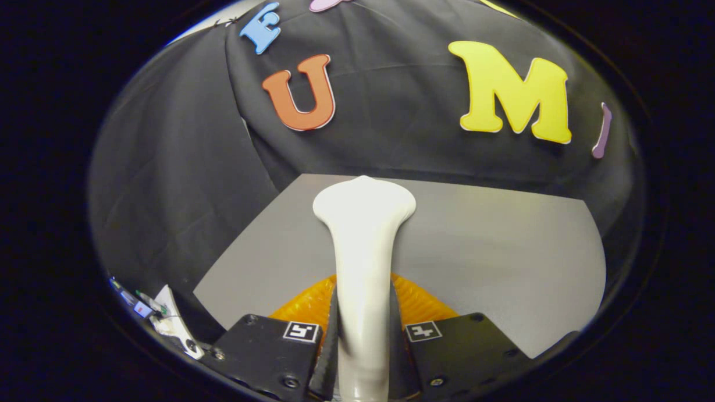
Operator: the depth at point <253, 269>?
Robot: 16.4cm
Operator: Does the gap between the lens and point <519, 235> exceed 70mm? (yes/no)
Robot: Yes
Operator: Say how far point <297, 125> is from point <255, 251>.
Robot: 50.8cm
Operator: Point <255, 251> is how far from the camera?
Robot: 18.5cm
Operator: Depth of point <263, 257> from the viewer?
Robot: 17.8cm
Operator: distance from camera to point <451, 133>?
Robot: 42.3cm
